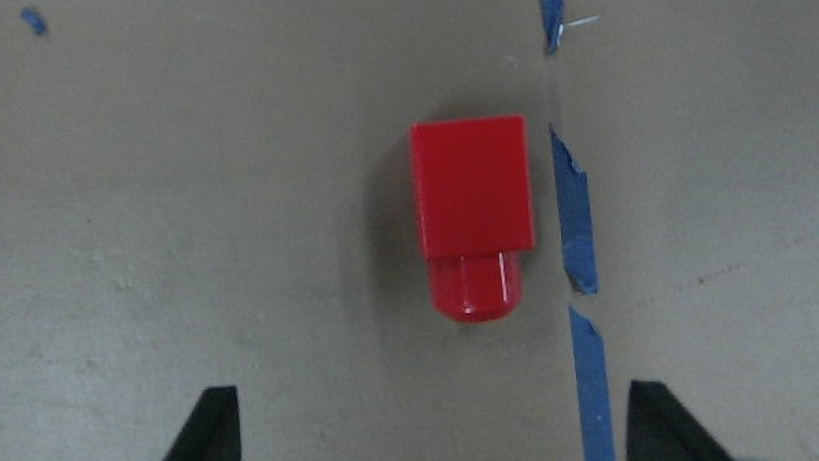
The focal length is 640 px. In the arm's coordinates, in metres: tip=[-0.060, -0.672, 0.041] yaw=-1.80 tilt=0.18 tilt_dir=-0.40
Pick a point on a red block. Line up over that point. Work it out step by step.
Red block: pixel (469, 162)
Going straight down, the gripper lands at: (416, 357)
Error right in the image: about 0.014 m
Error up in the image: about 0.060 m
Image right, in the arm's axes = (cos(yaw), sin(yaw)) = (cos(-1.80), sin(-1.80)) = (-0.227, -0.974)
Image up, in the arm's axes = (-sin(yaw), cos(yaw)) = (0.974, -0.227)
Move = error right * image right + error up * image up = 0.014 * (-0.227, -0.974) + 0.060 * (0.974, -0.227) = (0.055, -0.027) m
New position = tip + move = (-0.060, -0.672) + (0.055, -0.027) = (-0.005, -0.699) m
Length of the move = sqrt(0.055^2 + (-0.027)^2) = 0.061 m
Lined up before the move (within 0.02 m)? 0.061 >= 0.02, so no
